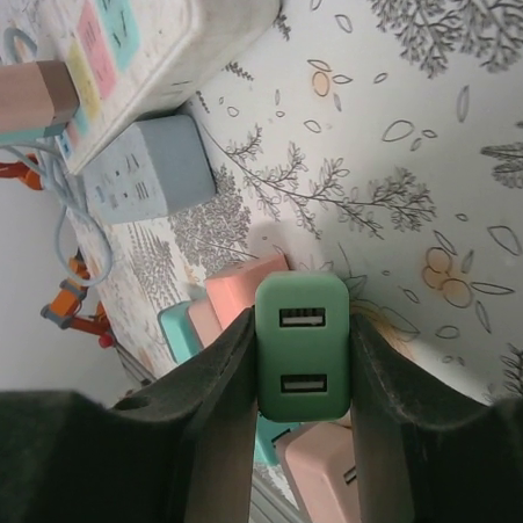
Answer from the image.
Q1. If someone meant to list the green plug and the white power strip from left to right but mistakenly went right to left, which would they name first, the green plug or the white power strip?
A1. the green plug

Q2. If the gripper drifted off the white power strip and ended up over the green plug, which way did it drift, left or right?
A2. right

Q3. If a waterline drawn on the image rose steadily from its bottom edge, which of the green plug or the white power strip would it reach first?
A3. the green plug

